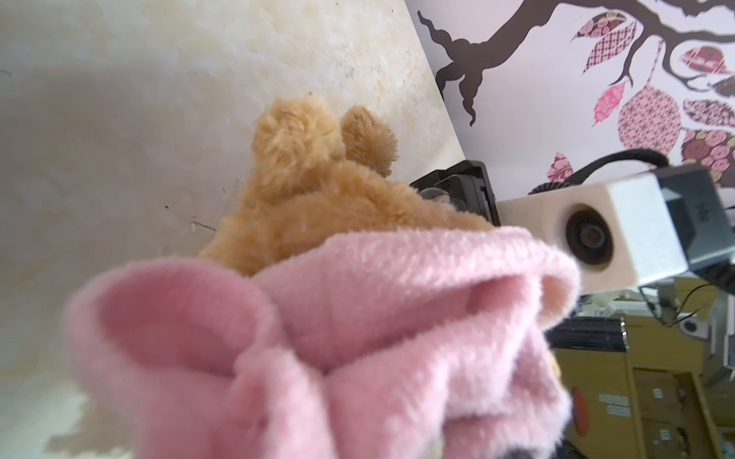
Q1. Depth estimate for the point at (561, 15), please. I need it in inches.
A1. It's roughly 19.0 in from the lens.

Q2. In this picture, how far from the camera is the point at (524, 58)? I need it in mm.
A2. 545 mm, roughly.

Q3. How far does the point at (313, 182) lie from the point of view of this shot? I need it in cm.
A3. About 10.5 cm.

